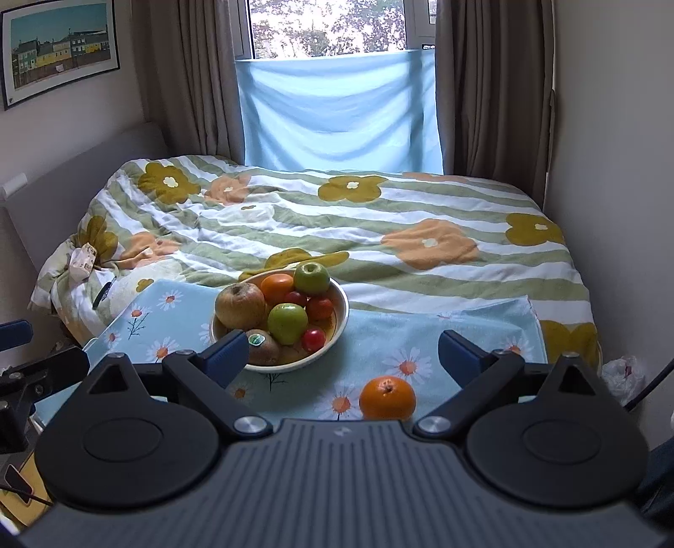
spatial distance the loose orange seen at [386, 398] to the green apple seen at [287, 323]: 16.4 centimetres.
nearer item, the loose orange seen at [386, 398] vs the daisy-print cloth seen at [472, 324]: The loose orange.
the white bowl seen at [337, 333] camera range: 39.1 centimetres.
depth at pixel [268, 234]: 106.5 centimetres.
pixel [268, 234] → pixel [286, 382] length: 75.6 centimetres.
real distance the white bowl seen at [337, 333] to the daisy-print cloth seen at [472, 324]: 20.0 centimetres.
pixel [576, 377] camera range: 6.6 centimetres.
